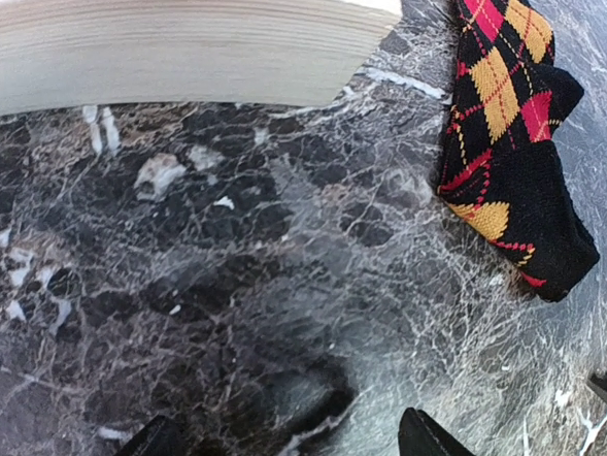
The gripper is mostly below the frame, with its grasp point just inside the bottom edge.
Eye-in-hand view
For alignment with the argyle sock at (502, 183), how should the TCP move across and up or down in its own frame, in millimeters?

The gripper should go 81 millimeters right and 62 millimeters up.

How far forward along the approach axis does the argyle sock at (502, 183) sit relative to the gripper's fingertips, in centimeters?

5.3 centimeters ahead.

